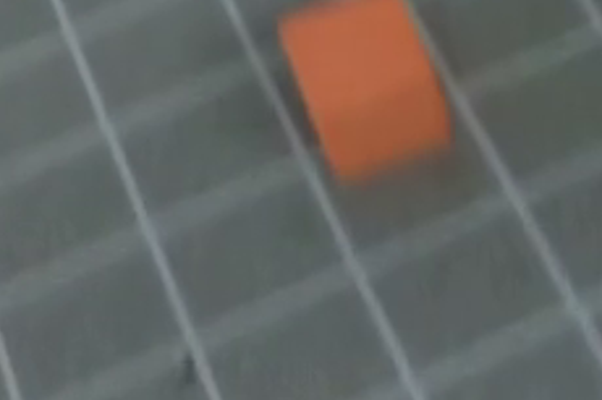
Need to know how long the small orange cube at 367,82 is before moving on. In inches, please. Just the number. 2.0
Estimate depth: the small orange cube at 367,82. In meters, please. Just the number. 0.437
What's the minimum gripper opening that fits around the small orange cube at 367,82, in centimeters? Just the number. 3.6
